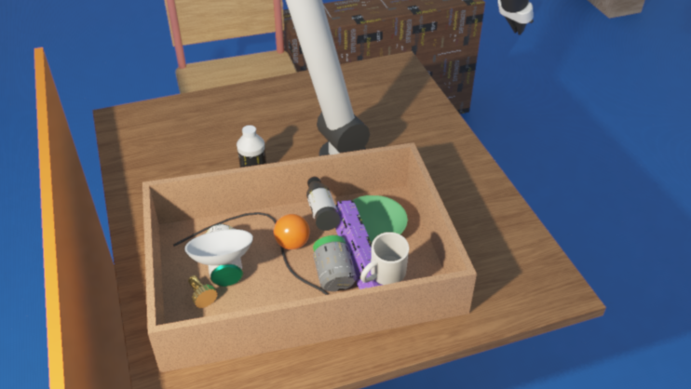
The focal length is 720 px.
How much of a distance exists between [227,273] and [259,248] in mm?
128

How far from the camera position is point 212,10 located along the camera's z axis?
8.608ft

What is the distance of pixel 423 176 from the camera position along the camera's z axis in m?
1.547

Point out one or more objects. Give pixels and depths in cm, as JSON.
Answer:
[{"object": "bolt", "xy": [202, 293], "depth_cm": 140.3}, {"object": "jar", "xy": [333, 263], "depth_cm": 139.7}, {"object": "bowl", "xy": [219, 247], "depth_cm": 145.9}]

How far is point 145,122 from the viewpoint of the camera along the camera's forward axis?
6.167ft

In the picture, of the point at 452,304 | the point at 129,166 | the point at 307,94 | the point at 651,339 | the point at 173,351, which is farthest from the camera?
the point at 651,339

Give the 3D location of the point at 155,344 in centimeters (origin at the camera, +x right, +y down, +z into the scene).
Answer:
(-33.3, 26.4, 127.0)

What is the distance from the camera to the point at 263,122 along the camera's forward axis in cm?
188.0

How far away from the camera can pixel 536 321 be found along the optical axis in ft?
4.631

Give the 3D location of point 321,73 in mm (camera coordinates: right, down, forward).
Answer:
(-50, -255, 1517)

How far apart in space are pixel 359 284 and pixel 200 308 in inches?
12.50

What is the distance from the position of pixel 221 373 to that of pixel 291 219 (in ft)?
1.156

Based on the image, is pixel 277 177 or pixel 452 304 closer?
pixel 452 304

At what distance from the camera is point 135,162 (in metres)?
1.762

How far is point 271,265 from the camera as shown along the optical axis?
151.4cm

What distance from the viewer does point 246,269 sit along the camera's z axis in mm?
1506

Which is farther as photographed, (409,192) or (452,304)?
(409,192)

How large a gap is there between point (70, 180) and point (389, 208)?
761mm
